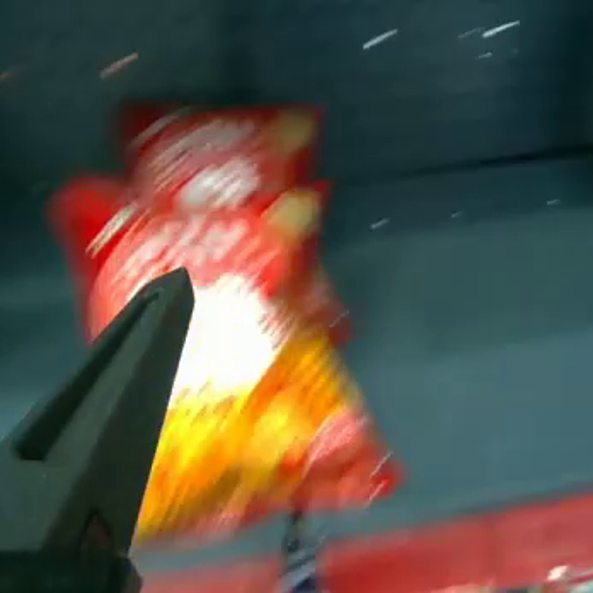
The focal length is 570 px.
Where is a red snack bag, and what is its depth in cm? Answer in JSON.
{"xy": [270, 449], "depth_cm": 24.5}
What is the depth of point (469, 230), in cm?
48.9
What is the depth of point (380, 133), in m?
0.437
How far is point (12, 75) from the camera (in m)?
0.367
